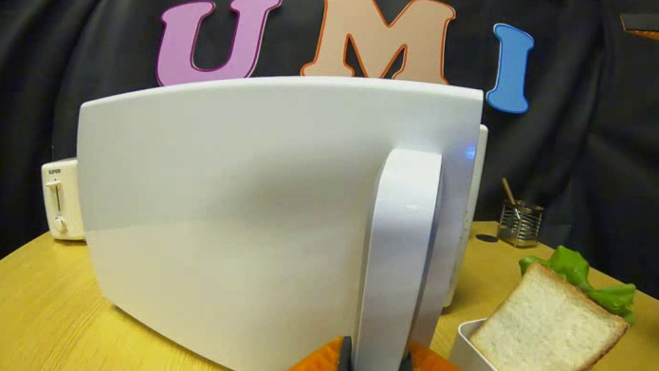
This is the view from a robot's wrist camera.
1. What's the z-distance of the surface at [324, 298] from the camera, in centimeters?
13.5cm
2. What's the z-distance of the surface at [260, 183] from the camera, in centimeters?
13.4cm
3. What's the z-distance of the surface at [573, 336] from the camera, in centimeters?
14.5cm
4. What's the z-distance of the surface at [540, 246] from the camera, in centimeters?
56.4cm
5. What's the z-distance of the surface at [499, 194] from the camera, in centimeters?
72.8cm
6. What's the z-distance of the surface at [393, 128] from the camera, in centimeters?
11.2cm
